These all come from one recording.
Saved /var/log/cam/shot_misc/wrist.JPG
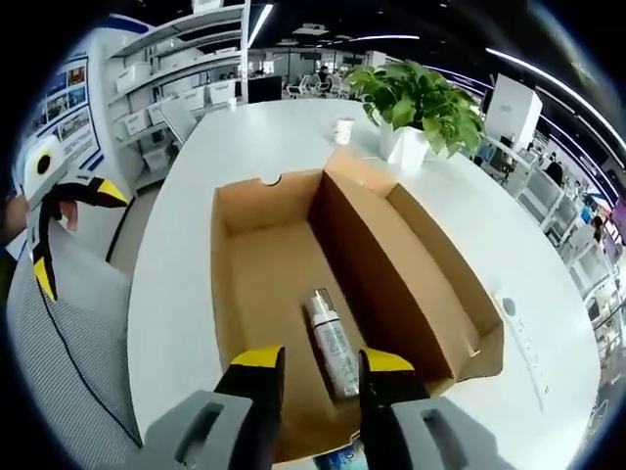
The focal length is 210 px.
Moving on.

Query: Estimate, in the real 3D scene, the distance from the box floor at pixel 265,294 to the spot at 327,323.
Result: 89 millimetres
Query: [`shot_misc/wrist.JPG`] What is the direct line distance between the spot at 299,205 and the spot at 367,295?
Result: 170 millimetres
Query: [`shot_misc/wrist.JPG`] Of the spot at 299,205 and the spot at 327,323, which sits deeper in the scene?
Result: The spot at 299,205
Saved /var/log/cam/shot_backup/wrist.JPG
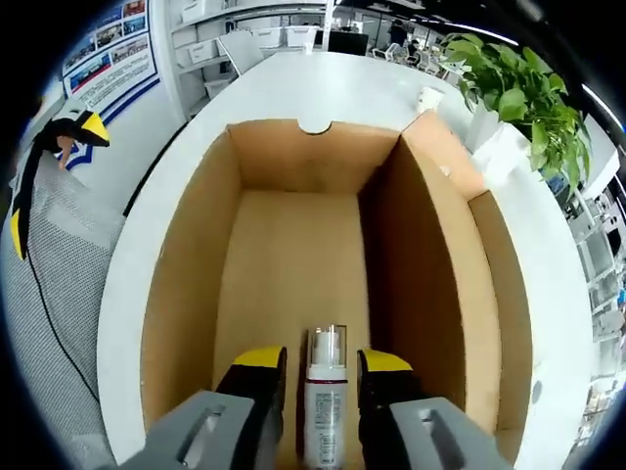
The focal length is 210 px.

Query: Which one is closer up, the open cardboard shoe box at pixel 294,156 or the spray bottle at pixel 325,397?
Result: The spray bottle
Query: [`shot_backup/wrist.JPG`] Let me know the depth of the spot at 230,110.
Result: 321 millimetres
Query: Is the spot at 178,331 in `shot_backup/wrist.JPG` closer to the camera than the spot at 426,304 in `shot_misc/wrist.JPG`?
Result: Yes
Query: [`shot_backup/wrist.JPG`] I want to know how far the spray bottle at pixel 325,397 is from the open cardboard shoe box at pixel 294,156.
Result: 195 millimetres
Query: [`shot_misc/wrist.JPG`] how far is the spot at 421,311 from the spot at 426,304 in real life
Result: 12 millimetres
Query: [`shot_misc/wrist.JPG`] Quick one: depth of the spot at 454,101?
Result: 307 millimetres
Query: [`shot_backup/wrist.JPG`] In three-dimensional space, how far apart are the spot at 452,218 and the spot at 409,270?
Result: 50 millimetres
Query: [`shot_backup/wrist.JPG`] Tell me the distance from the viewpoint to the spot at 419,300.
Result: 118 millimetres
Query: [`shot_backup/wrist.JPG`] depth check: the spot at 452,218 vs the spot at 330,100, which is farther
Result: The spot at 330,100
